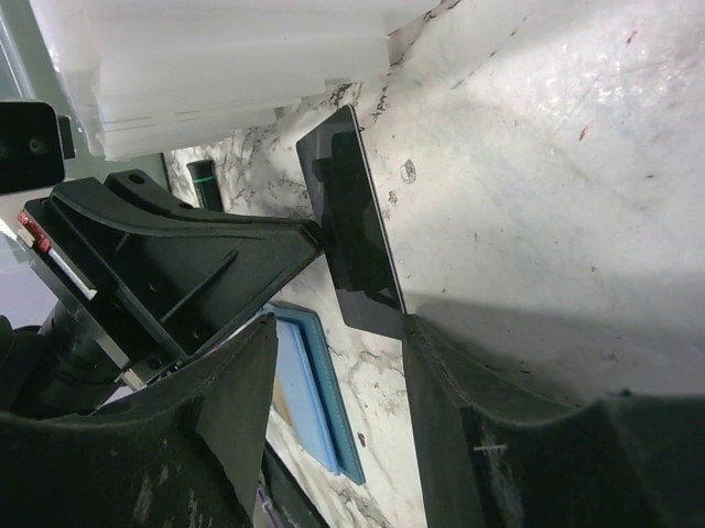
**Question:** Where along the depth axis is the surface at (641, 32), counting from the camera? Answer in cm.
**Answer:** The surface at (641, 32) sits about 6.8 centimeters away.

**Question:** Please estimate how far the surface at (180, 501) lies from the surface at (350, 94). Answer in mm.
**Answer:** approx 124 millimeters

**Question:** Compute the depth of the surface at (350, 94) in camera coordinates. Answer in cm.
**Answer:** Maybe 14.3 centimeters.

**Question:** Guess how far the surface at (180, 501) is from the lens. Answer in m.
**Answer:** 0.068 meters from the camera.

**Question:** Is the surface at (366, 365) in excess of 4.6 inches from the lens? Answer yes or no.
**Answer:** Yes.

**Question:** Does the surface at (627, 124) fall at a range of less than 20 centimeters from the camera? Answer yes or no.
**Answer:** Yes.

